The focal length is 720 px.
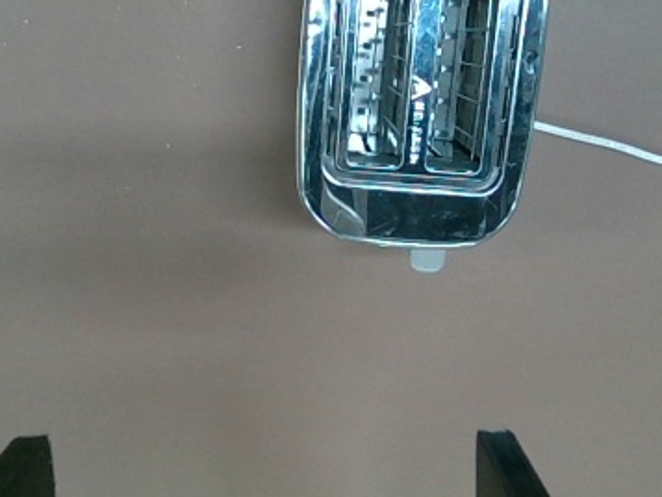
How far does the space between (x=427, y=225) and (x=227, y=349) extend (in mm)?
294

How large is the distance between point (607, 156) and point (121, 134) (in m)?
0.442

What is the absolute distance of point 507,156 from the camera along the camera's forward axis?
0.475 m

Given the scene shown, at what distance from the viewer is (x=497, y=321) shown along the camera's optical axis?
0.697 m

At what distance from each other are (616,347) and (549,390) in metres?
0.076

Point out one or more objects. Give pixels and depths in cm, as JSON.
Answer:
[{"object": "toaster", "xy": [429, 80], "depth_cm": 46.0}]

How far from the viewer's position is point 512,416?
28.50 inches

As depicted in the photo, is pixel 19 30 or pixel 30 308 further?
pixel 30 308

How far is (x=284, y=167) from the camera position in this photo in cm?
65.1

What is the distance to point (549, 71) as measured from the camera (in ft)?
2.074

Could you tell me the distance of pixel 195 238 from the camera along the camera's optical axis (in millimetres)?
669

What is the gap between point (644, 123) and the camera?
0.646 m

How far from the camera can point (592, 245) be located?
677 millimetres

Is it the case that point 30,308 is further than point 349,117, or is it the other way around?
point 30,308

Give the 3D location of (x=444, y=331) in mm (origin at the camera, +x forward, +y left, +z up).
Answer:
(698, -107, -77)

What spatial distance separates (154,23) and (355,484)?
487 mm

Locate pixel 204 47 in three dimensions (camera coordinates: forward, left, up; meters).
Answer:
(0.620, 0.112, 0.178)

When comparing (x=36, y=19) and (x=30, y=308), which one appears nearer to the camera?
(x=36, y=19)
